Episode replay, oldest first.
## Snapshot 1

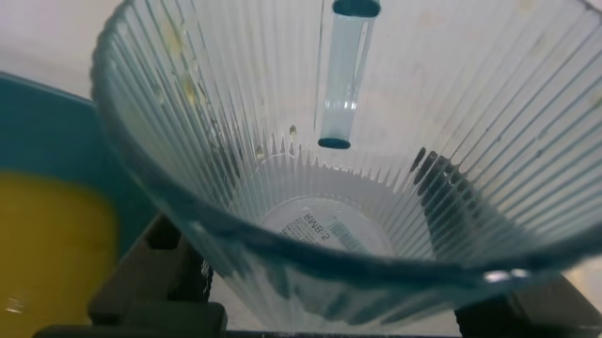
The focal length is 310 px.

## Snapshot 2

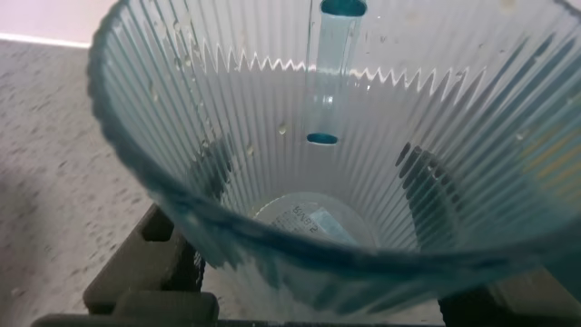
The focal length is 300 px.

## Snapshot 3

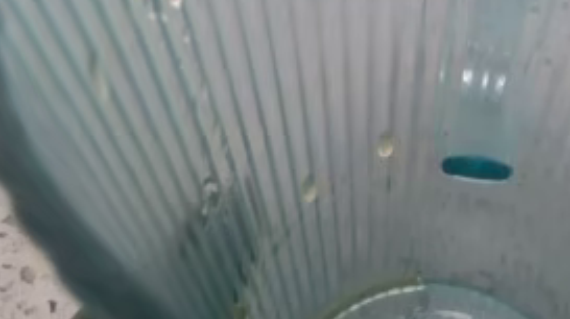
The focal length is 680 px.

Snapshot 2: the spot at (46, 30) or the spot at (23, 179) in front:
The spot at (23, 179)
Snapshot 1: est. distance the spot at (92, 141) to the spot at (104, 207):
2 in
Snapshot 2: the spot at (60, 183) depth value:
8 in
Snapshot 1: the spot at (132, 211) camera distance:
9 in
